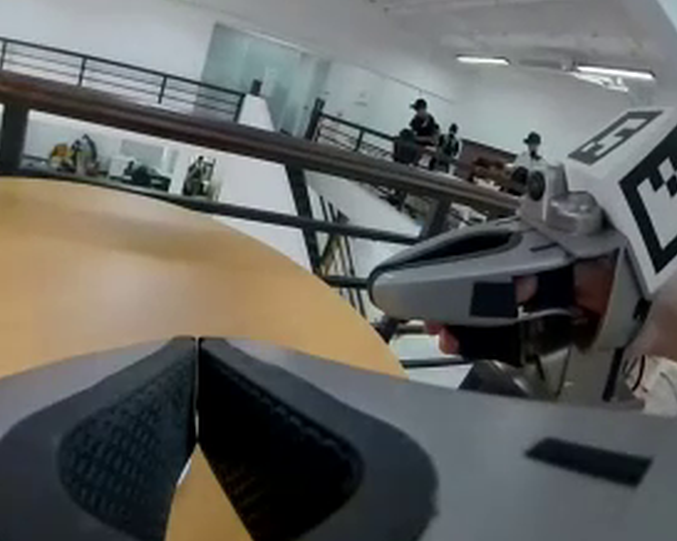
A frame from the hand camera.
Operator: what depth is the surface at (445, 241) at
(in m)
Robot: 0.276m
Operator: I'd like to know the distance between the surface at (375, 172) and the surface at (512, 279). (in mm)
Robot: 960mm
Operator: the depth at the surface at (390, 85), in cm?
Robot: 679.6cm
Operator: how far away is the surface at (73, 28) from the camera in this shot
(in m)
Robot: 3.778m
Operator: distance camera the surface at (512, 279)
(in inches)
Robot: 8.7in
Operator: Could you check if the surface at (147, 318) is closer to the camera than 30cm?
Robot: No
